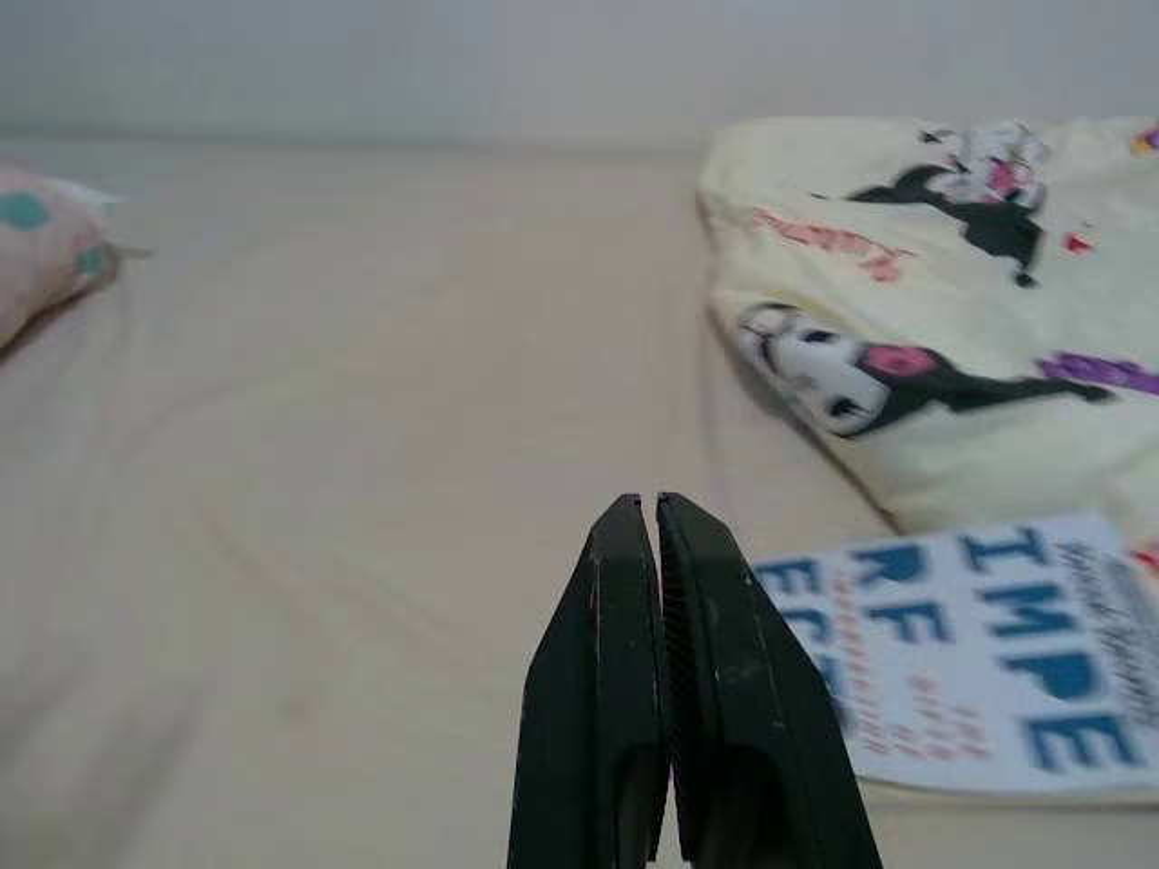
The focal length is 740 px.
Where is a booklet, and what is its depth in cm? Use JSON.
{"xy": [978, 652], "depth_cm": 37.9}
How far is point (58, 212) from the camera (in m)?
0.65
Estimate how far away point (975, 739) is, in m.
0.35
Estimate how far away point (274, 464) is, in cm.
53.8
